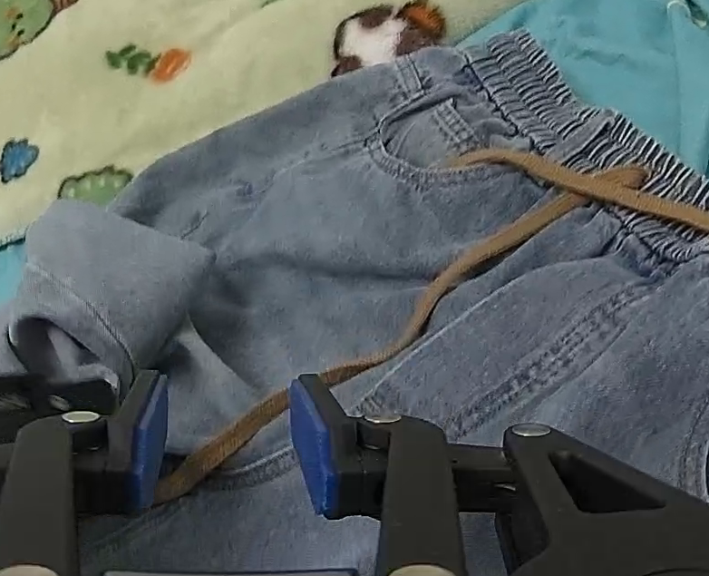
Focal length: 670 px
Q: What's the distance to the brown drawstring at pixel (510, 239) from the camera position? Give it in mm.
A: The depth is 298 millimeters.
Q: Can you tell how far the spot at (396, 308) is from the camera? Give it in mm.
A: Depth: 317 millimeters.
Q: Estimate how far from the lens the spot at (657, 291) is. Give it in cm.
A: It's about 22.7 centimeters away.
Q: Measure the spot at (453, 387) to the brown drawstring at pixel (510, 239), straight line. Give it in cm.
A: About 7.6 centimeters.
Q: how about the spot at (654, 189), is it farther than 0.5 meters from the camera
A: No
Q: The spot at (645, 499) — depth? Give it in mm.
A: Roughly 76 millimeters from the viewpoint.
